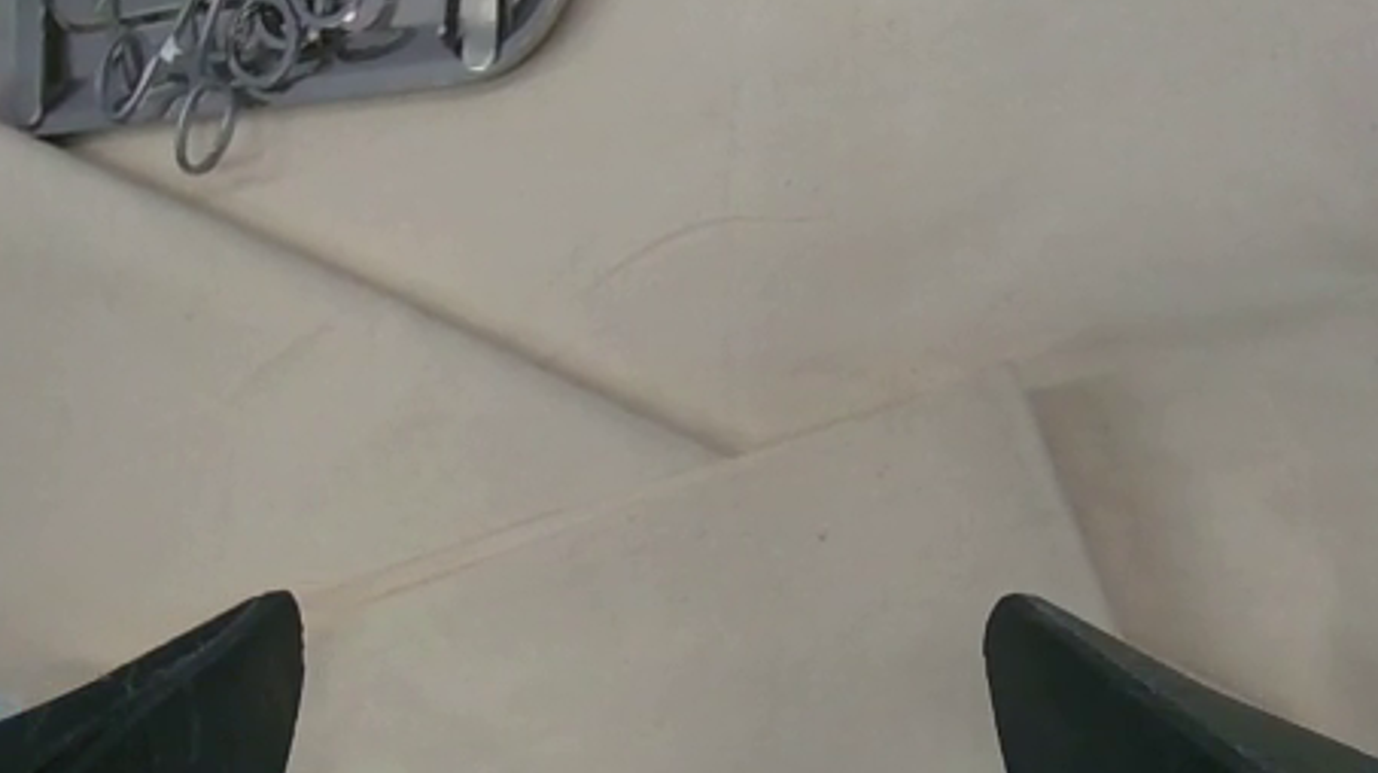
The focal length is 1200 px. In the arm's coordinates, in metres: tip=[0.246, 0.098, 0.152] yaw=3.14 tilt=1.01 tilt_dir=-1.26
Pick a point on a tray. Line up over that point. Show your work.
Tray: pixel (31, 22)
Spot straight below the gripper: (913, 593)
Gap right in the image ≈ -0.286 m
Gap up in the image ≈ 0.185 m
Image right, in the arm's axes = (cos(yaw), sin(yaw)) = (cos(3.14), sin(3.14)) = (-1.000, 0.002)
Image up, in the arm's axes = (-sin(yaw), cos(yaw)) = (-0.002, -1.000)
Move = gap right × image right + gap up × image up = -0.286 × (-1.000, 0.002) + 0.185 × (-0.002, -1.000) = (0.286, -0.186) m
New position = tip + move = (0.246, 0.098) + (0.286, -0.186) = (0.532, -0.088) m
Length of the move = √(0.286² + (-0.186)²) = 0.341 m
Lined up before moving (within 0.02 m)? 0.341 ≥ 0.02, so no
